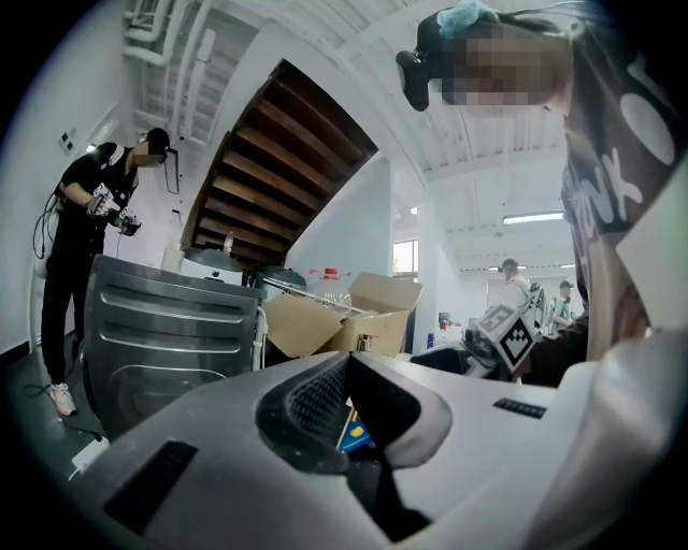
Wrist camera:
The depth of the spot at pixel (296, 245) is 90.9 in.
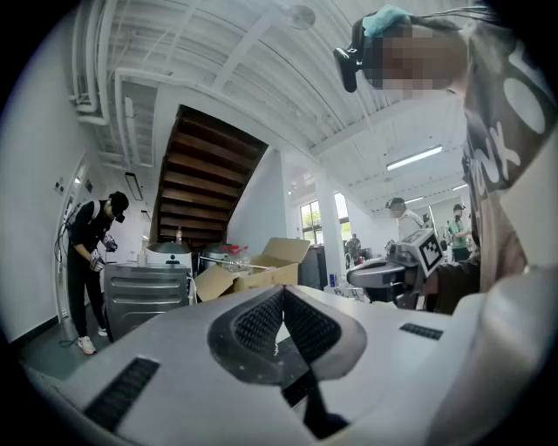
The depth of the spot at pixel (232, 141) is 60.2 in.
